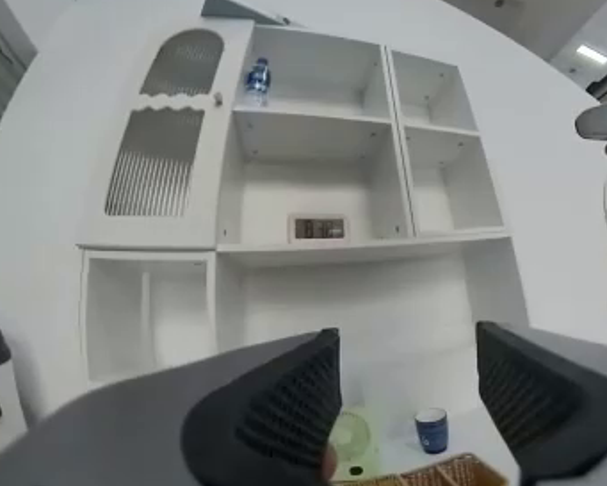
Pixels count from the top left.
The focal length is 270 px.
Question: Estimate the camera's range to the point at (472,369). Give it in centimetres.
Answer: 69.4cm

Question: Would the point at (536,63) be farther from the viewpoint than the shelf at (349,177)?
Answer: yep

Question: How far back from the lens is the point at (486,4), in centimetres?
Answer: 256.3cm

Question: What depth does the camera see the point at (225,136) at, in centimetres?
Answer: 55.9cm

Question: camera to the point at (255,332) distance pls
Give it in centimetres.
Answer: 76.3cm

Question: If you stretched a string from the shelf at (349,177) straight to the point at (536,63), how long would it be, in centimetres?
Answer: 155.4cm

